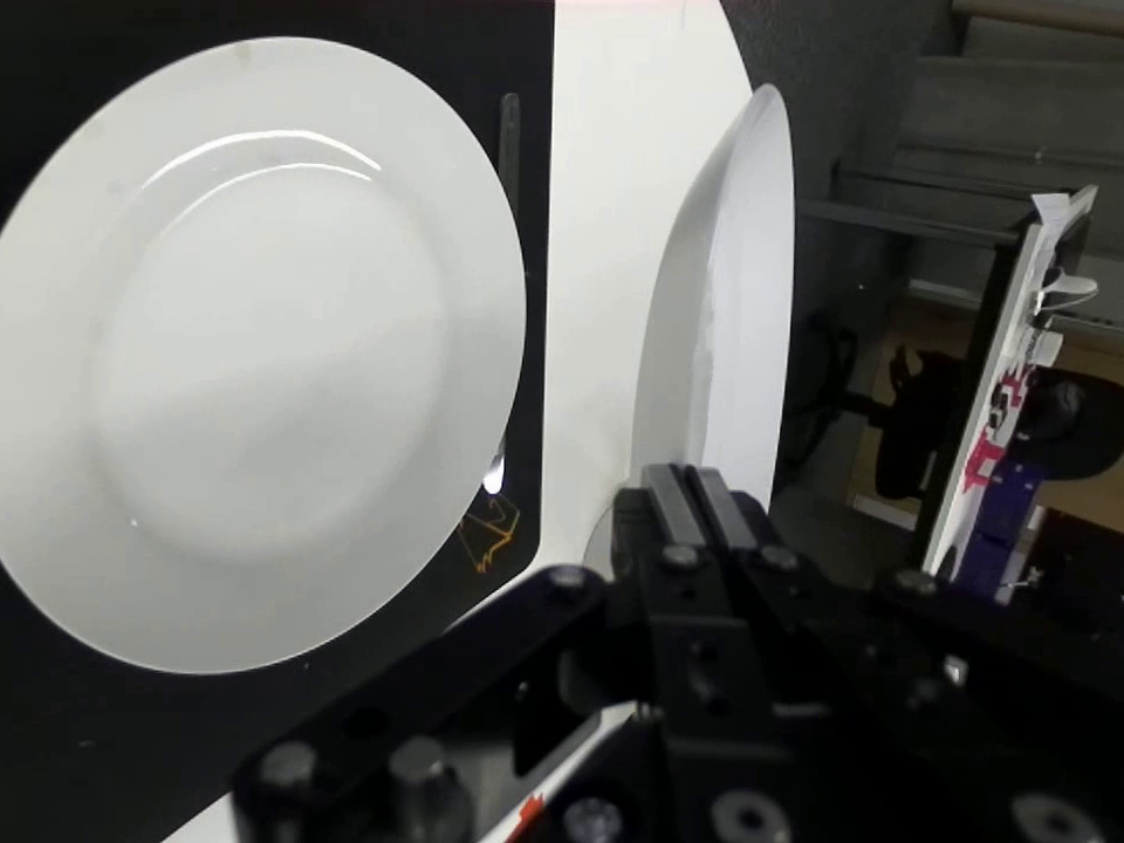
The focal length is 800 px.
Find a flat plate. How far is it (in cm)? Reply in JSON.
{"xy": [251, 356], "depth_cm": 30.5}
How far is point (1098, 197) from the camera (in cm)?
268.5
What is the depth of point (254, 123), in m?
0.269
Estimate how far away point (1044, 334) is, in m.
1.956
